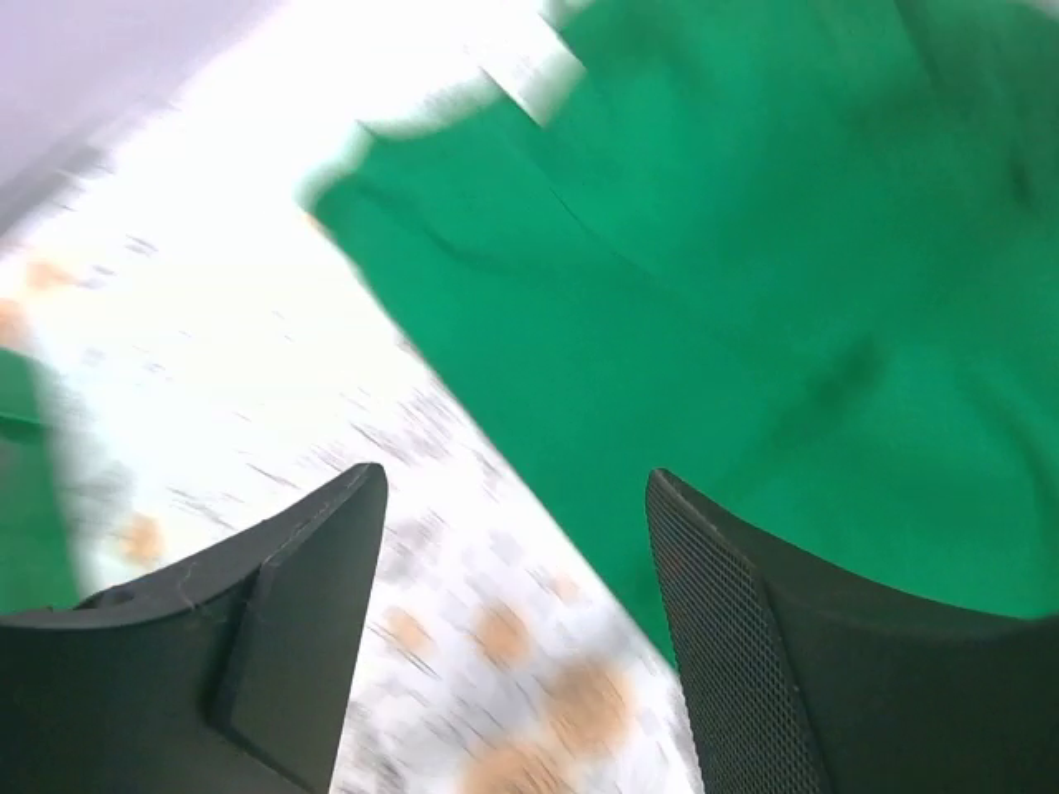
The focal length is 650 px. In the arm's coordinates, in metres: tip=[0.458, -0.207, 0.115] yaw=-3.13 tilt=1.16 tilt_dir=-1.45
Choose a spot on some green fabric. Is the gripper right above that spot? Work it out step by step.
Green fabric: pixel (763, 272)
Going straight down, the gripper lands at: (579, 519)
Error right in the image ≈ 0.072 m
Error up in the image ≈ 0.088 m
Image right, in the arm's axes = (cos(yaw), sin(yaw)) = (cos(-3.13), sin(-3.13)) = (-1.000, -0.012)
Image up, in the arm's axes = (-sin(yaw), cos(yaw)) = (0.012, -1.000)
Move = error right * image right + error up * image up = 0.072 * (-1.000, -0.012) + 0.088 * (0.012, -1.000) = (-0.071, -0.089) m
Goal = tip + move = (0.458, -0.207) + (-0.071, -0.089) = (0.387, -0.296) m
Length of the move = sqrt((-0.071)^2 + (-0.089)^2) = 0.114 m
Lined up (within 0.02 m)? 0.114 >= 0.02, so no
